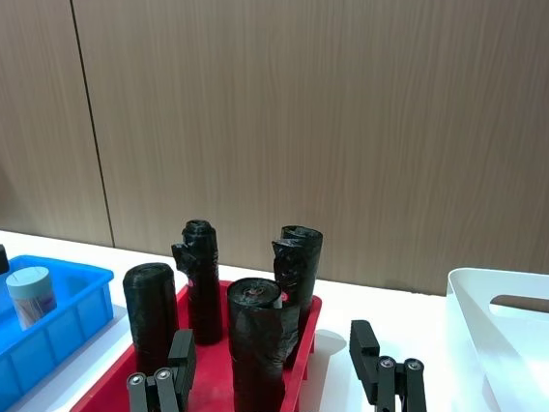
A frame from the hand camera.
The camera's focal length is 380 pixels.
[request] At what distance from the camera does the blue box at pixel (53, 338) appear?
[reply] 431 millimeters.
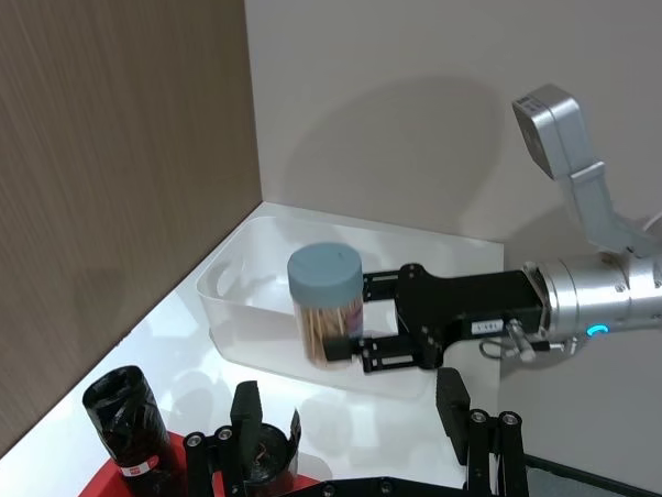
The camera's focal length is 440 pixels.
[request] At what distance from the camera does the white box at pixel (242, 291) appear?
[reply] 644 millimeters.
